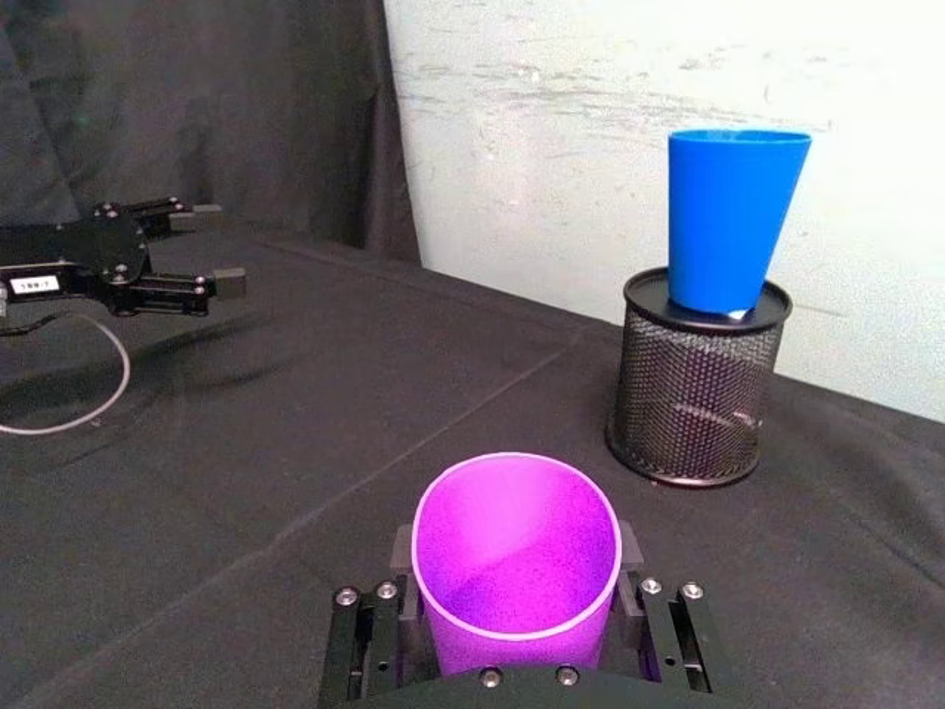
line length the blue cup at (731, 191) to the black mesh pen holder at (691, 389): 0.097 meters
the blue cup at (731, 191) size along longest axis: 0.092 meters
